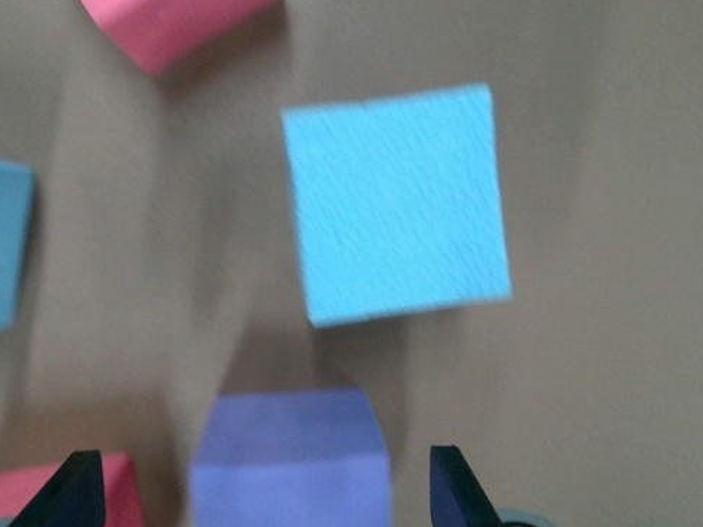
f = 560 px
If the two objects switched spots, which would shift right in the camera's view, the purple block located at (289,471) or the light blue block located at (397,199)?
The purple block.
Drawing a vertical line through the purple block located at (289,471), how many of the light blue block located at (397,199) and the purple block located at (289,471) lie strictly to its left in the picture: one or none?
None.
